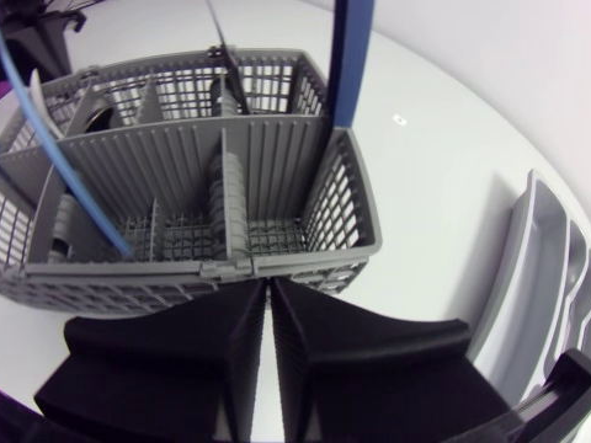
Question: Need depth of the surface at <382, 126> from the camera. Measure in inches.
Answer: The surface at <382, 126> sits about 12.7 inches away.

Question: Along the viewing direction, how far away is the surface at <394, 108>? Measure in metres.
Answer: That's 0.345 metres.

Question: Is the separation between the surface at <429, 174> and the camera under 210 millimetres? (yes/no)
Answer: no

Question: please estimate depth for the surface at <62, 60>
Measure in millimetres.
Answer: 134 millimetres, roughly.

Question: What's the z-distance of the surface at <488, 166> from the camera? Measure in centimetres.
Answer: I'd estimate 32.9 centimetres.

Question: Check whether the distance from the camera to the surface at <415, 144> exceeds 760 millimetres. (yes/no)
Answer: no

